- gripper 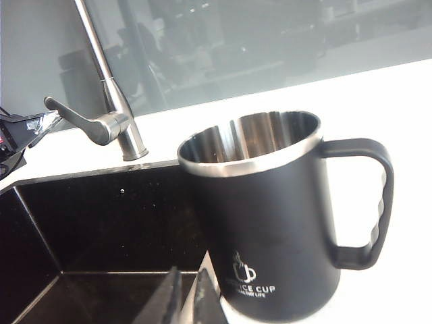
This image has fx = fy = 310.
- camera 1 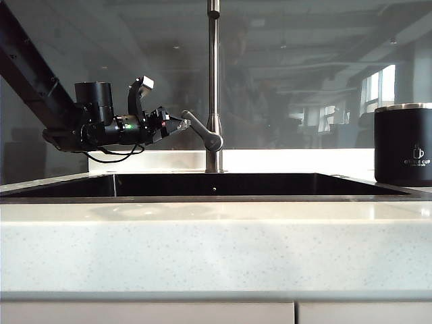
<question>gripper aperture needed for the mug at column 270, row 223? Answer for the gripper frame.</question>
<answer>10.2 centimetres</answer>
